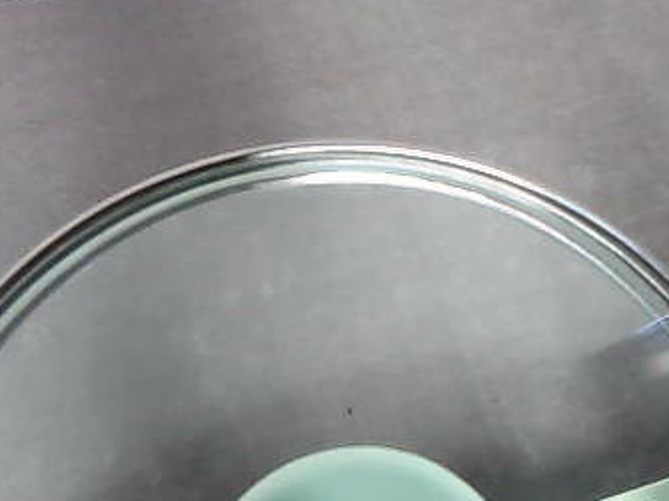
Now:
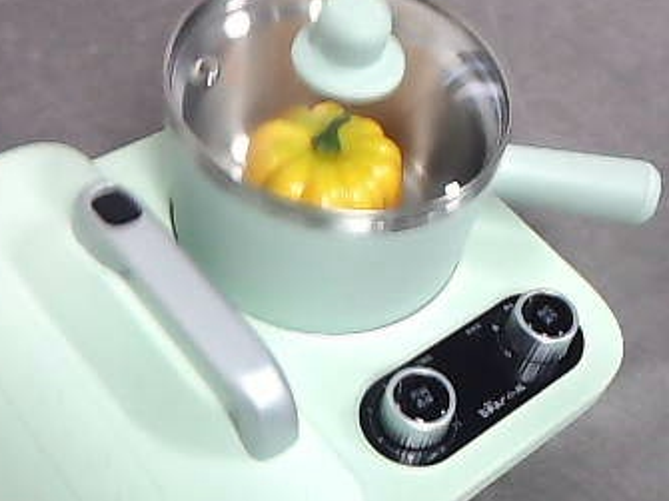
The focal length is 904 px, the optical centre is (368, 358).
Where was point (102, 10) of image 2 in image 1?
[595, 204]
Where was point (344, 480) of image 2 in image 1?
out of view
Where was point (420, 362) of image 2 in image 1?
out of view
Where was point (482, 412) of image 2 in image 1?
out of view
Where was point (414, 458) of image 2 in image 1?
out of view
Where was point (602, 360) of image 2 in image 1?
out of view
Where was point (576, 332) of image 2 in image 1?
out of view
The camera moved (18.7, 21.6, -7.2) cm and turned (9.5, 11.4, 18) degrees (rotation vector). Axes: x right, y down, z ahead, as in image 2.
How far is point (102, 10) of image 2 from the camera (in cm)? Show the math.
In image 1: (595, 204)
Lens distortion: small
With the camera's turn undone = (595, 204) rotated by (-9.5, -11.4, -18) degrees = (378, 323)
Parallax in y = 323 - 10 = 313 px
Pixels from centre = 323 - 358 = -35 px
Depth = (focal length * move down - pixels from centre * move ahead) / parallax = (904 * 21.6 - (-35) * (-7.2)) / 313 = (19526.4 - 252) / 313 = 19274.4 / 313 = 61.6 cm
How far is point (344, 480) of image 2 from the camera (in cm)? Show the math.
In image 1: out of view, so can't triangulate
Depth ≈ 36.8 cm
